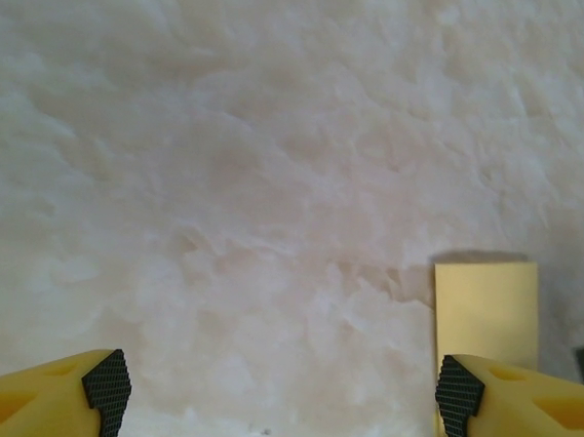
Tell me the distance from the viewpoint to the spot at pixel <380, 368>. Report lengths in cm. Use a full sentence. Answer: Seen from the camera, the spot at pixel <380, 368> lies at a depth of 24.9 centimeters.
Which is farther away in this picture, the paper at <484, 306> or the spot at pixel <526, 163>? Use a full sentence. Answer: Of the two, the paper at <484, 306> and the spot at pixel <526, 163>, the farther is the spot at pixel <526, 163>.
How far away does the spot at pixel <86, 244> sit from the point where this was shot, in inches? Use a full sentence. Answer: Relative to the camera, the spot at pixel <86, 244> sits at a depth of 7.4 inches.
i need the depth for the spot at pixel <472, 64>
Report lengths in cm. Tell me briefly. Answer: The depth of the spot at pixel <472, 64> is 31.4 centimeters.
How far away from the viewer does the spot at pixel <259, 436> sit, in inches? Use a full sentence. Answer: The spot at pixel <259, 436> lies at roughly 8.4 inches from the camera.
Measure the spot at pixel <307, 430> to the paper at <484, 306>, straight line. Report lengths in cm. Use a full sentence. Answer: distance from the spot at pixel <307, 430> to the paper at <484, 306> is roughly 14.6 centimeters
